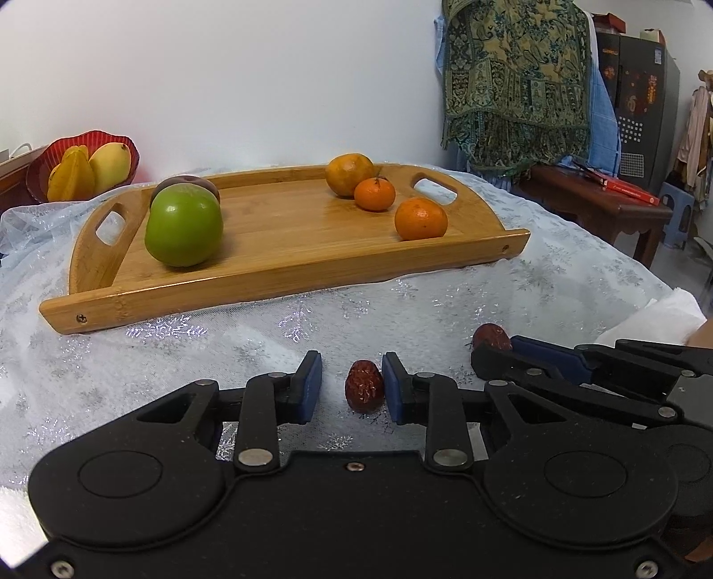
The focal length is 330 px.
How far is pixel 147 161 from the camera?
561mm

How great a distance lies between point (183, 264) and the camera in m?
0.21

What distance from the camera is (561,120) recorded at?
747mm

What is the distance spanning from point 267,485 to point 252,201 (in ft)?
1.08

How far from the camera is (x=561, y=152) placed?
75.8 centimetres

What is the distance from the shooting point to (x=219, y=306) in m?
0.19

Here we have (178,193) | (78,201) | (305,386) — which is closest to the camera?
(305,386)

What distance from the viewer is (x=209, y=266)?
0.22 metres

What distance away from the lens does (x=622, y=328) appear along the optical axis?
182 mm

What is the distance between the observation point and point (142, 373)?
147 millimetres

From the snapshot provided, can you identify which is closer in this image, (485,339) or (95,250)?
(485,339)

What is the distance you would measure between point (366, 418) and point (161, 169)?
669 millimetres

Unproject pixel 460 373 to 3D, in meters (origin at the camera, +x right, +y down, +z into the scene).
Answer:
(0.058, 0.051, 0.170)

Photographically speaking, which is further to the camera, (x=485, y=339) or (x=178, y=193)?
(x=178, y=193)

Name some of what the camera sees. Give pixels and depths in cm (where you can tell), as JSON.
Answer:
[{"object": "wooden tray", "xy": [285, 276], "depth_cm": 19.7}, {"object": "green apple", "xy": [184, 225], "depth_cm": 19.1}, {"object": "white towel", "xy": [660, 316]}, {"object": "dark wooden table", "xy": [593, 201], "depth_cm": 54.9}, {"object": "hanging patterned cloth", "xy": [513, 76], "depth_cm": 65.0}, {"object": "wrinkled red date", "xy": [364, 386], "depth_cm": 14.0}]

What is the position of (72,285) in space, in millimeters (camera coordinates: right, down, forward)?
(-185, 4, 159)

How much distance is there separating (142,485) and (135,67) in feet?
2.40

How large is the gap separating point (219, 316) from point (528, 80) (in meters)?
0.91
